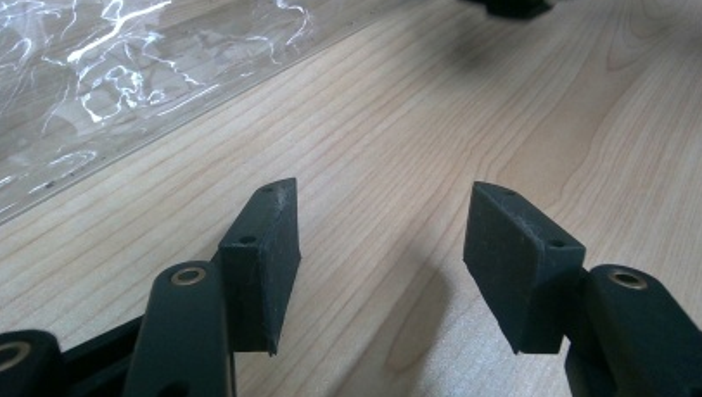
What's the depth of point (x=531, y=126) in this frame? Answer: 155 mm.
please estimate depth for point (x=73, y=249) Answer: 99 mm.
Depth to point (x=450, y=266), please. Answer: 116 mm.
